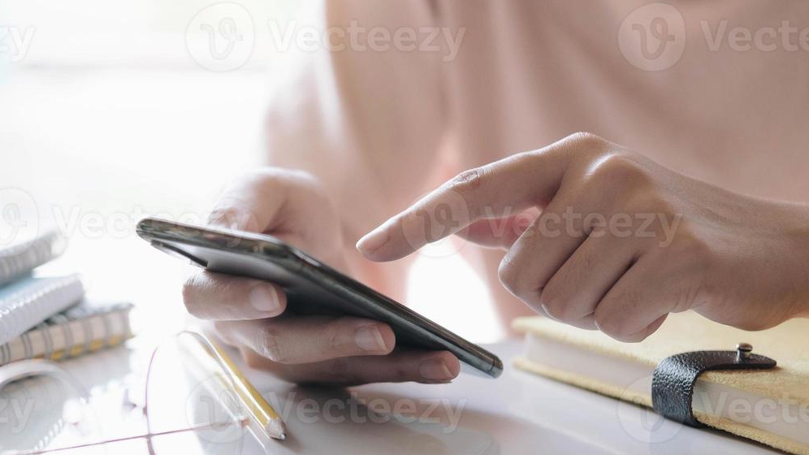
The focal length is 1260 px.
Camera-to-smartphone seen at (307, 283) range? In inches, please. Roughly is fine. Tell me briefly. Approximately 16 in.
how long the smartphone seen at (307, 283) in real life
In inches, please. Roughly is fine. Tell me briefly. Roughly 5 in.
